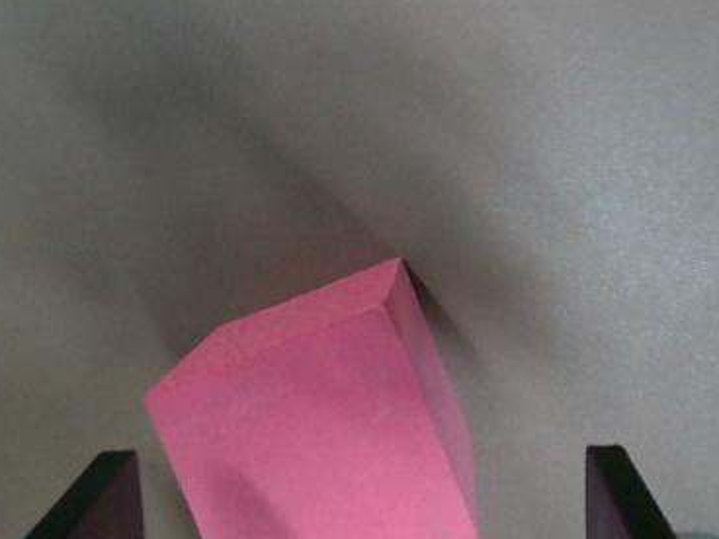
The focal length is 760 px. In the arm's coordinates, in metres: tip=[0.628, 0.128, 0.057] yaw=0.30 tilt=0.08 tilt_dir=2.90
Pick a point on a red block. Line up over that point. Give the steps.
Red block: at (317, 463)
Spot straight below the gripper: (365, 457)
Offset right in the picture ~ -0.010 m
Offset up in the picture ~ -0.001 m
Picture right, in the arm's axes = (cos(yaw), sin(yaw)) = (cos(0.30), sin(0.30)) = (0.955, 0.296)
Picture up, in the arm's axes = (-sin(yaw), cos(yaw)) = (-0.296, 0.955)
Move = offset right * picture right + offset up * picture up = -0.010 * (0.955, 0.296) + (-0.001) * (-0.296, 0.955) = (-0.009, -0.004) m
New position = tip + move = (0.628, 0.128) + (-0.009, -0.004) = (0.619, 0.124) m
Length of the move = sqrt((-0.009)**2 + (-0.004)**2) = 0.010 m
Lined up already (within 0.02 m)? 0.010 < 0.02, so yes
